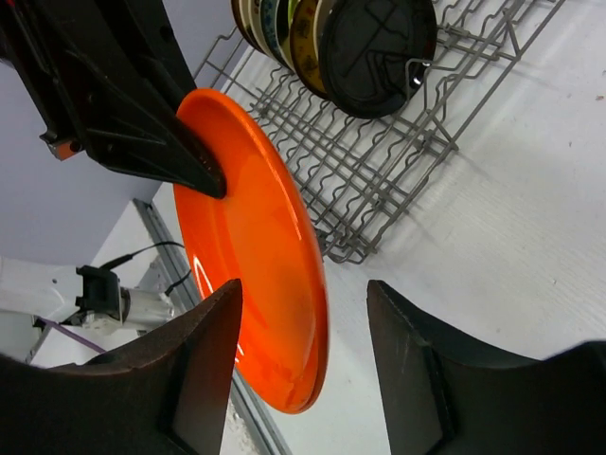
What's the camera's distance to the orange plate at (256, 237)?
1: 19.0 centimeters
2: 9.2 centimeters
1: 19.0 centimeters
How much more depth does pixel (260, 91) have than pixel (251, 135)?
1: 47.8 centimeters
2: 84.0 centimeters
1: 47.8 centimeters
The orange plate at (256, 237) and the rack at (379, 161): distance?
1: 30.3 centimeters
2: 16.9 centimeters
1: 30.3 centimeters
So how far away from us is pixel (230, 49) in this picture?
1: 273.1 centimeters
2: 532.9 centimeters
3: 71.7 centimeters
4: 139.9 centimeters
3: 71.7 centimeters
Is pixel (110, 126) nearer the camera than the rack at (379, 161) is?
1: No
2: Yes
2: Yes
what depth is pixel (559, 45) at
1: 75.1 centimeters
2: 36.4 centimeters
2: 36.4 centimeters
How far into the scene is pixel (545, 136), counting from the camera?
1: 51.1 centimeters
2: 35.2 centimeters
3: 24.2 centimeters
2: 35.2 centimeters
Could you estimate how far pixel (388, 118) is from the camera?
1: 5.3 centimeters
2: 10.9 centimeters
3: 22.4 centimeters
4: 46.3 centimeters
4: 46.3 centimeters
